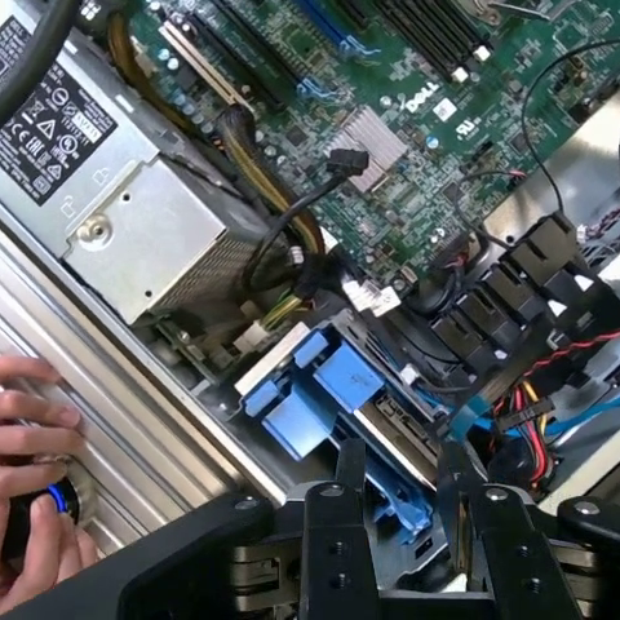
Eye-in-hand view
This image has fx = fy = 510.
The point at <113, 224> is 0.17 m above the table.
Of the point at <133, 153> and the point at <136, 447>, the point at <133, 153> is higher.
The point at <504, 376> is 0.19 m above the table.
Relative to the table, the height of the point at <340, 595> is 0.32 m.
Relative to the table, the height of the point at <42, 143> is 0.17 m.
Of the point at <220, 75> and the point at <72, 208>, the point at <220, 75> is lower.
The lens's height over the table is 0.39 m.
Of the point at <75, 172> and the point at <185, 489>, the point at <185, 489> is lower.
